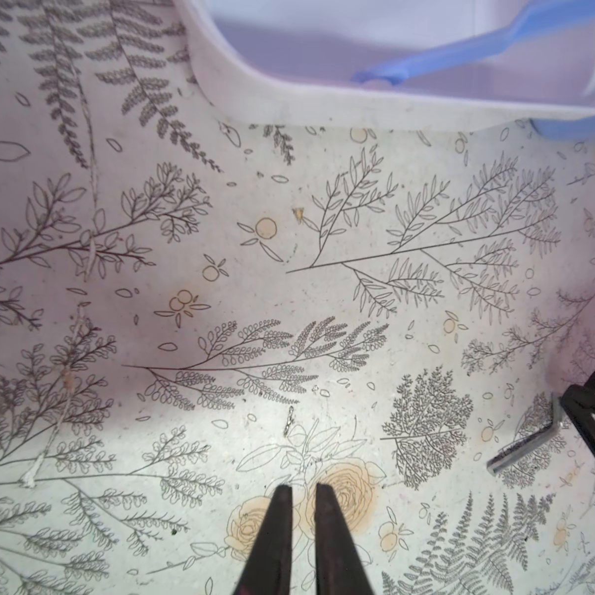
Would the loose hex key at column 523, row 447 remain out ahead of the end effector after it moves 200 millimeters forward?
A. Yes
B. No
B.
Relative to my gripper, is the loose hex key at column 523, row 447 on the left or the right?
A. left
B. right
B.
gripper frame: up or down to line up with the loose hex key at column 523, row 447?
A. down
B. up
A.
